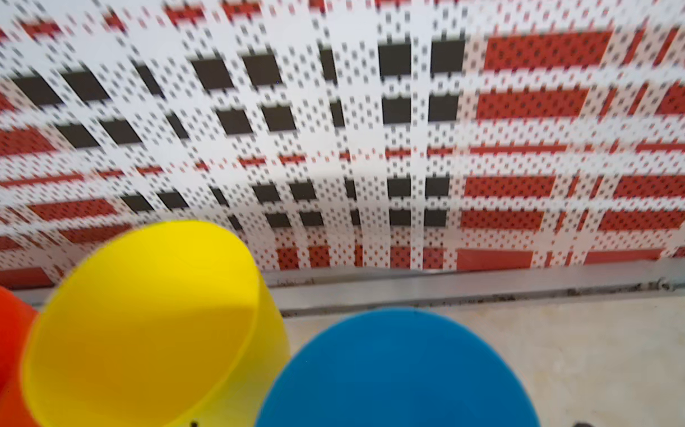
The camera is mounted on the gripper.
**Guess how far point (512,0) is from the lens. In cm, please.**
19.7

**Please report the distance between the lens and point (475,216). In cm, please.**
31.1

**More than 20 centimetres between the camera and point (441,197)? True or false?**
true

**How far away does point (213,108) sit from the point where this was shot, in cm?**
26.1

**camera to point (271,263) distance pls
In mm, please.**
372

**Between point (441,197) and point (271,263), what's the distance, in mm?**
175

